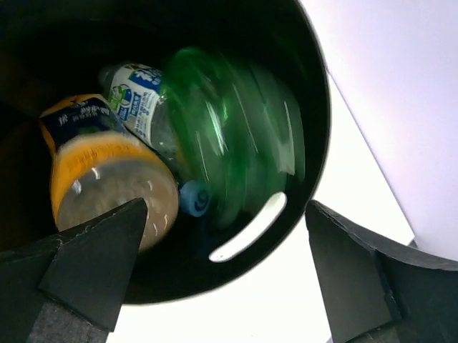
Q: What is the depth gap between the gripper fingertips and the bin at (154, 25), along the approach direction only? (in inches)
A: The approach-axis offset between the TCP and the bin is 6.0 in.
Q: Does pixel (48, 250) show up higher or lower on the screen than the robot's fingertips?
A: Pixel (48, 250) is lower in the 2D image.
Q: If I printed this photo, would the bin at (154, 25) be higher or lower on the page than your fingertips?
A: In the photo, the bin at (154, 25) appears higher than the fingertips.
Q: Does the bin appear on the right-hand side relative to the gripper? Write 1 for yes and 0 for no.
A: 0
